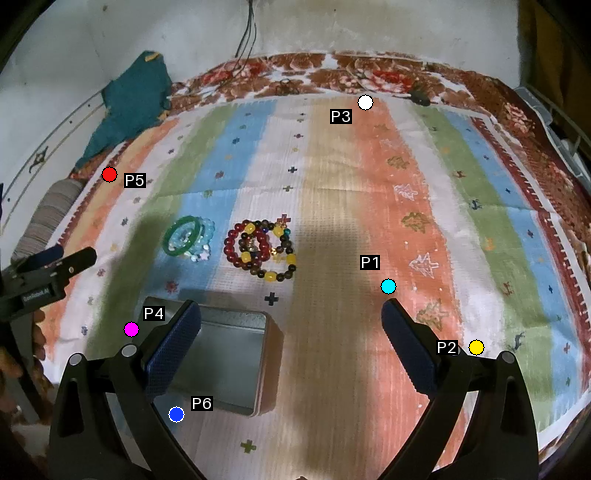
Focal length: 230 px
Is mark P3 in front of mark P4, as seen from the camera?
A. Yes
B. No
B
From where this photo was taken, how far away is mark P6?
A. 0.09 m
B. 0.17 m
B
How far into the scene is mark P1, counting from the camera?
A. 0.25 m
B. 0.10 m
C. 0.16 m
A
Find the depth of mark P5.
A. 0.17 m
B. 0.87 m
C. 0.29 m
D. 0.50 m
D
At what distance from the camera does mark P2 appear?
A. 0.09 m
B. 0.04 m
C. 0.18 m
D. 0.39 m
C
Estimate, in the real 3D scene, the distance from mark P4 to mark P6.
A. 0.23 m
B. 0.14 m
B
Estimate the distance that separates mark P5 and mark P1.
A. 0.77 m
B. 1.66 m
A
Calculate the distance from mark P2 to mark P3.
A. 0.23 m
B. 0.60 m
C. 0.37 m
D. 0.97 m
B
